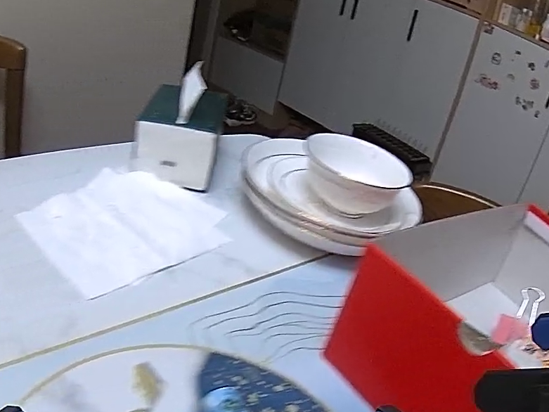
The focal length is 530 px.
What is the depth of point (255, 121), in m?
2.800
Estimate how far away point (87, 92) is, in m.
1.257
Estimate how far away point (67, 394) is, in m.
0.338
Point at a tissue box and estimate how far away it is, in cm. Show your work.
Position in the image: (172, 151)
Opposite edges: (136, 125), (217, 144)
Size in the image = √((217 − 136)² + (144 − 125)²) = 83 px
Actual size ≈ 8.8 cm
Depth = focal length × actual size ÷ size in the image = 530 × 8.8 ÷ 83 = 56.2 cm
